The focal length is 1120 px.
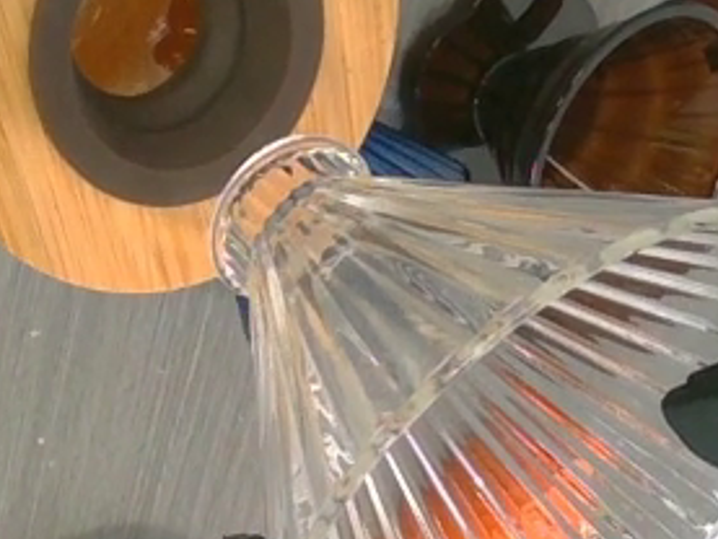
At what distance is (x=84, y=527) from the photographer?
43.1 centimetres

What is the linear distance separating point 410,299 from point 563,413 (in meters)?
0.045

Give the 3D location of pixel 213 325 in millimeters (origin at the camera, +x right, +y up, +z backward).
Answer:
(-56, -22, -429)

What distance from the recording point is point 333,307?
16.0cm

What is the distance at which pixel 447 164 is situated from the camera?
0.415 metres

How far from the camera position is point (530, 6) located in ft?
1.425

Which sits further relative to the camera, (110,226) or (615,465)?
(110,226)

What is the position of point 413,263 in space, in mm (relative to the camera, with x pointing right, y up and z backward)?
(7, 1, -160)

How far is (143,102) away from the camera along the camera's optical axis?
0.766 feet

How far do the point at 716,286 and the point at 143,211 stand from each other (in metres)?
0.110

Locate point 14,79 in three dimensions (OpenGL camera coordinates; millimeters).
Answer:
(-60, 33, -198)

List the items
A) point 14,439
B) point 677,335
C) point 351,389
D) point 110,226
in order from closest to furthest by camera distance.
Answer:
point 351,389 < point 677,335 < point 110,226 < point 14,439

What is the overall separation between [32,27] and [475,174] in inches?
9.58

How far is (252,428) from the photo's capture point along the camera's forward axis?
0.464 m

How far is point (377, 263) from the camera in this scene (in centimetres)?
16.3

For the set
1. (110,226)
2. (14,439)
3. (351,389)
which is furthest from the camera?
(14,439)

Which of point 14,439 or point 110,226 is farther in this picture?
point 14,439

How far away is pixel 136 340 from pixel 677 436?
0.268m

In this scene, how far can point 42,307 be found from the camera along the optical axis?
0.383 m

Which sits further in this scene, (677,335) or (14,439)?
(14,439)

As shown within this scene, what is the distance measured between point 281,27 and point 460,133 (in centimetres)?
20.7

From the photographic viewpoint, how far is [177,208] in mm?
228

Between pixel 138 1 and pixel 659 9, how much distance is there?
207 millimetres
